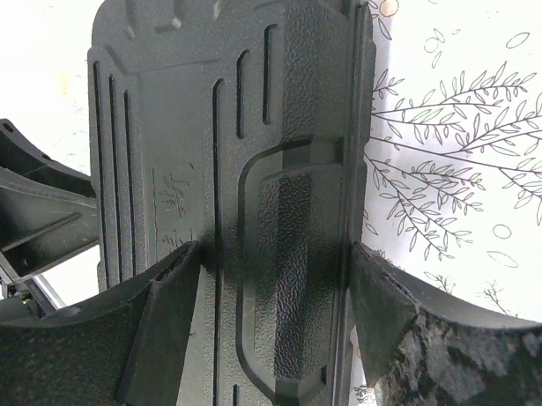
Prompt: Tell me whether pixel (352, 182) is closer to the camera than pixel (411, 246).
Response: Yep.

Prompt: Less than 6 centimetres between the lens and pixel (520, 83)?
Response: Nope.

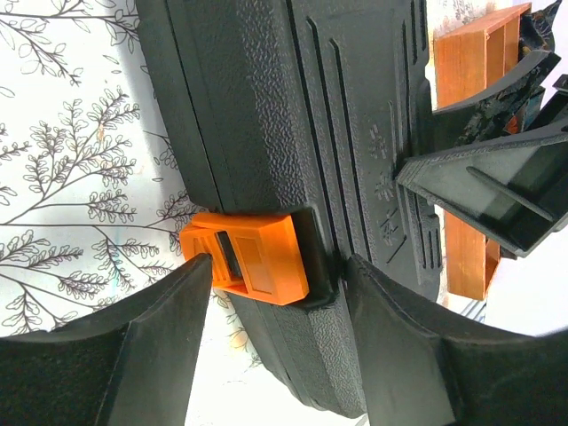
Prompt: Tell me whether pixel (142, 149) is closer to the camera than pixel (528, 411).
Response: Nope.

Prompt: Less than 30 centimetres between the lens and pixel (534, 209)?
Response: Yep.

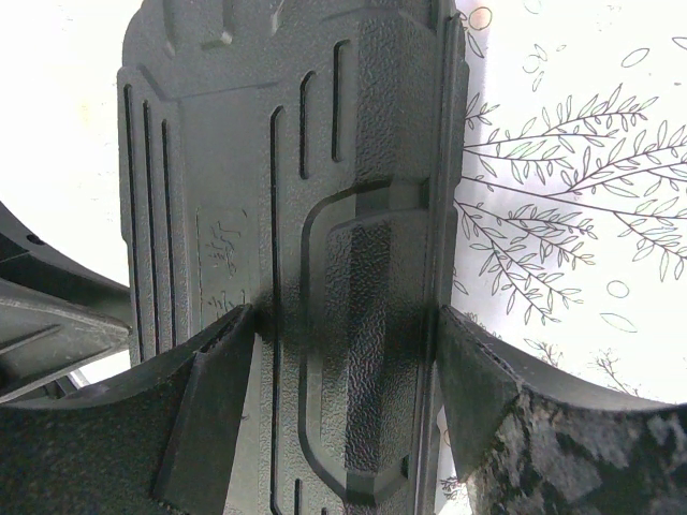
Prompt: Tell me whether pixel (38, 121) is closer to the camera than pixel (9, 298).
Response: Nope.

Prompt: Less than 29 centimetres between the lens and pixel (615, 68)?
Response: Yep.

